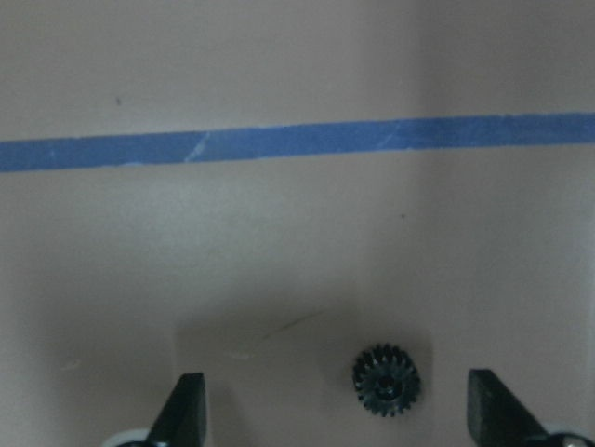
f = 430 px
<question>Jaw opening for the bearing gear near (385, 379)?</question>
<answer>roughly 22 millimetres</answer>
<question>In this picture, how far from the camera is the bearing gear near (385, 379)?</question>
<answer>roughly 147 millimetres</answer>
